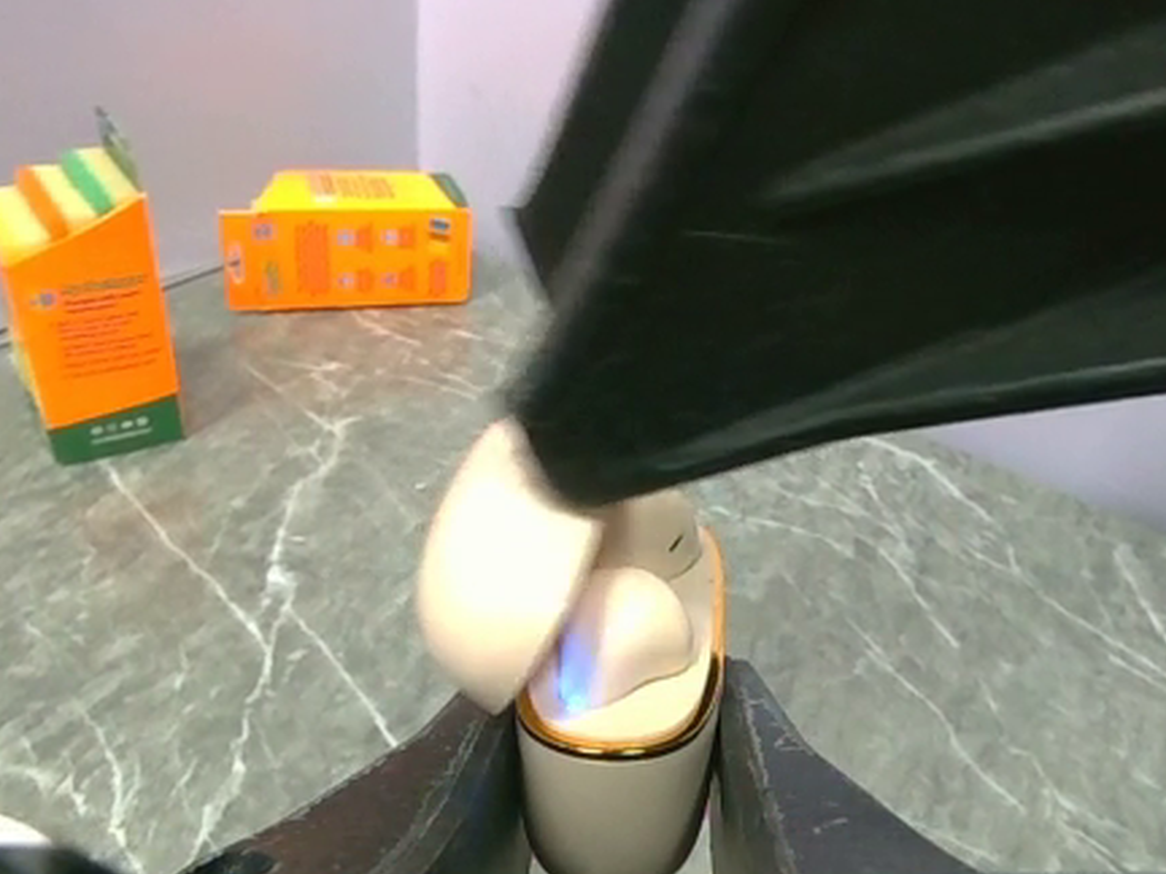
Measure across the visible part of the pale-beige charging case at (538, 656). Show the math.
True span ≈ 3.3 cm
Edges: (425, 638), (721, 686)
Span in pixels = sqrt((721 - 425)^2 + (686 - 638)^2) = 300 px
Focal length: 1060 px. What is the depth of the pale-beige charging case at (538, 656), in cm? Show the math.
Distance from the camera = focal length * true span / span in pixels = 1060 * 3.3 / 300 = 11.7 cm
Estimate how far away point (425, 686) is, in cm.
47.3
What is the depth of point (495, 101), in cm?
81.4
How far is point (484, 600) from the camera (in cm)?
10.9
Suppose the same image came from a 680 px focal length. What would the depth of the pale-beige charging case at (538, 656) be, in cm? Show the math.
Distance from the camera = focal length * true span / span in pixels = 680 * 3.3 / 300 = 7.5 cm
